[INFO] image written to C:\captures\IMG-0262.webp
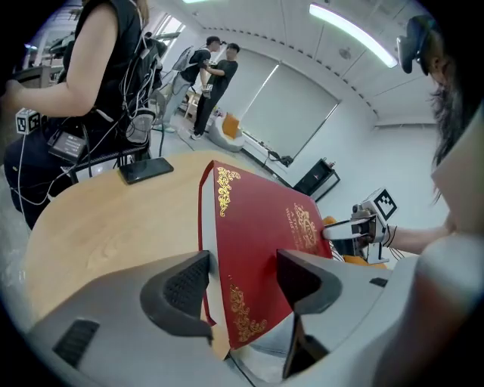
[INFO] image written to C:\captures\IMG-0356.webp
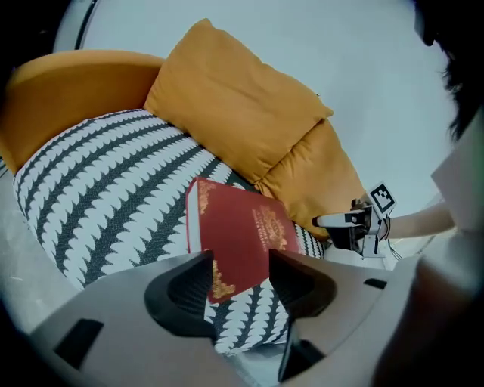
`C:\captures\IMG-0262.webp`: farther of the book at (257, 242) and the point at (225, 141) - the point at (225, 141)
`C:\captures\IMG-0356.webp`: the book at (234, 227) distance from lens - 0.17 m
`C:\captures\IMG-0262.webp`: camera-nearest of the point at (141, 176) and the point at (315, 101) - the point at (141, 176)
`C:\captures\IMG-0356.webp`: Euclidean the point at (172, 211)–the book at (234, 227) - 0.11 m
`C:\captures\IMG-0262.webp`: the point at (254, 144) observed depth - 2.78 m
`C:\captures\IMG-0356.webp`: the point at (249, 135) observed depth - 0.27 m
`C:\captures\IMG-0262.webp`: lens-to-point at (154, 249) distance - 0.19 m
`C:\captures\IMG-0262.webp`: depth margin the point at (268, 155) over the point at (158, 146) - 1.56 m
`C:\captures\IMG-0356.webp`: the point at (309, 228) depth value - 0.49 m
